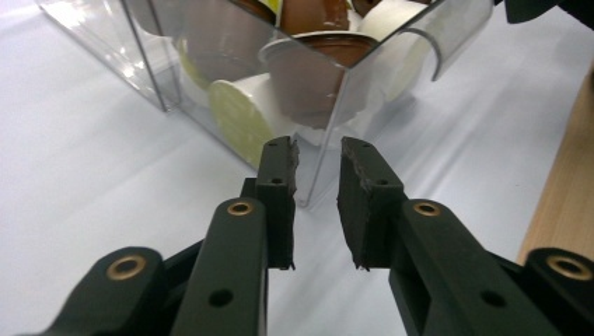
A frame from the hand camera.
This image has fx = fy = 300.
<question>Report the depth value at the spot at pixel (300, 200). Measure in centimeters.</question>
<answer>16.6</answer>
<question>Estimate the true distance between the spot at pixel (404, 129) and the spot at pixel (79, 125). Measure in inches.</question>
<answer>8.7</answer>
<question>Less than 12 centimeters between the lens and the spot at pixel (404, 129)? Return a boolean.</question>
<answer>False</answer>
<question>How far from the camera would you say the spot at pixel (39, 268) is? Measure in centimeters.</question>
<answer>14.3</answer>
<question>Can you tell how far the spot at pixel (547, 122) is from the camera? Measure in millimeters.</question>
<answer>231</answer>
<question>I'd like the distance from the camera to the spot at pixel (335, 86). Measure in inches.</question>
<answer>3.8</answer>
